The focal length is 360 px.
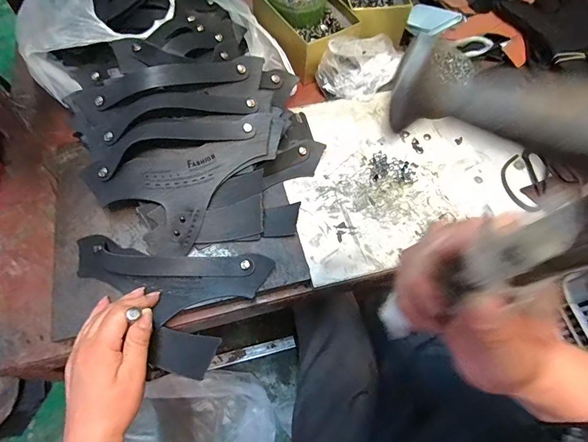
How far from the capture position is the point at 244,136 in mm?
458

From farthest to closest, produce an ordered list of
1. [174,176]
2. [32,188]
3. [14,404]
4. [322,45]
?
[14,404], [322,45], [32,188], [174,176]

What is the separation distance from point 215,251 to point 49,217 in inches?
9.30

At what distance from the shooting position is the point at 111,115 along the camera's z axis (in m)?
0.43

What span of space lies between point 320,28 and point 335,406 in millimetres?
592

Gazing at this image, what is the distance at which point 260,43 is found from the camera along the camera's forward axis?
0.57 m

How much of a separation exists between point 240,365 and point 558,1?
0.98 m

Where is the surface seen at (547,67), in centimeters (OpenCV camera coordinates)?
(42.4, -25.6, 59.9)

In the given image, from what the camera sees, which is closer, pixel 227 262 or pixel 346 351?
pixel 227 262

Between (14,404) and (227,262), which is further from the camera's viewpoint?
(14,404)

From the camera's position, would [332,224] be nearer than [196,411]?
Yes

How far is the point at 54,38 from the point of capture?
461mm

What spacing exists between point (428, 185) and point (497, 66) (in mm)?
278

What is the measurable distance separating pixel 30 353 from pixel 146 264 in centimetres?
16.3

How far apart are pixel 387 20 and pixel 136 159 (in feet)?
1.57

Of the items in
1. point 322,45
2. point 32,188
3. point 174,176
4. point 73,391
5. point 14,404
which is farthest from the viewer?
point 14,404

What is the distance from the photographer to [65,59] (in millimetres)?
530

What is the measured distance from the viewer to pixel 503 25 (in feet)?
2.09

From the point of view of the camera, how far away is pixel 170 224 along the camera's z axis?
437 millimetres

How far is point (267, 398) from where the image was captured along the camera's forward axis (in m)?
0.80

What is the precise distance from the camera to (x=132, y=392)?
335 millimetres

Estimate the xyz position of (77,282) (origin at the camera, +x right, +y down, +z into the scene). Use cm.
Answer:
(-25.7, 7.3, 42.6)

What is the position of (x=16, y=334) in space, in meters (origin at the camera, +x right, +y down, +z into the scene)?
(-0.325, 0.133, 0.421)
